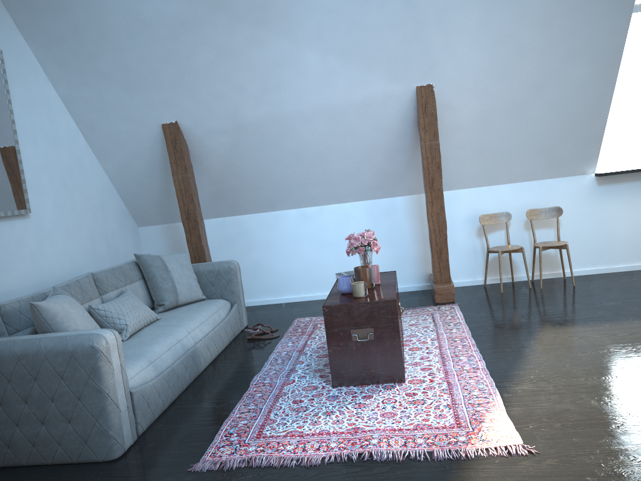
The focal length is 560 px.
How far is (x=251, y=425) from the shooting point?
2845mm

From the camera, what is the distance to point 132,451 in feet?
8.96

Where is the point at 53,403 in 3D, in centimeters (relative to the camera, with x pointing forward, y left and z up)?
(263, 127, -77)

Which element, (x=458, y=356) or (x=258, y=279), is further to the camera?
(x=258, y=279)

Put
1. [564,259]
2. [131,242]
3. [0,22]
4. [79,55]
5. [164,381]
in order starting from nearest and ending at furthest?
[164,381] → [0,22] → [79,55] → [564,259] → [131,242]

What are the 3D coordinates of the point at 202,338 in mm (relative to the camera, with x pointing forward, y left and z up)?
(3923, 834, -692)

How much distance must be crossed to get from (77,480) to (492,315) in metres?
3.07

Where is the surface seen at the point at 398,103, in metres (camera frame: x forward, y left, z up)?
(4.68, -0.66, 1.15)

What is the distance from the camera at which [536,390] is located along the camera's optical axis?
2.85 meters

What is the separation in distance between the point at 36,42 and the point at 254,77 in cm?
171

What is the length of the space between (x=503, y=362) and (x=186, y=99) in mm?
3252

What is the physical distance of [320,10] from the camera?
411cm

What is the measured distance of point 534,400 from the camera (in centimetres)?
274

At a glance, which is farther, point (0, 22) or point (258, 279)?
point (258, 279)

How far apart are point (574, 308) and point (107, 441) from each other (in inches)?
133

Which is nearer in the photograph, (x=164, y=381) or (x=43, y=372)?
(x=43, y=372)

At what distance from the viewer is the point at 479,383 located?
302cm

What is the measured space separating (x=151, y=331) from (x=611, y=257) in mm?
4221

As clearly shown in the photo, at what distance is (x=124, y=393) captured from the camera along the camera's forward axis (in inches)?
109

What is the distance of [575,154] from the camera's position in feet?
16.5

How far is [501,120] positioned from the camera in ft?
15.7

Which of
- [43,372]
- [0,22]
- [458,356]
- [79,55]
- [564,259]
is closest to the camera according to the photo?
[43,372]

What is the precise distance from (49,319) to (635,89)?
21.2m
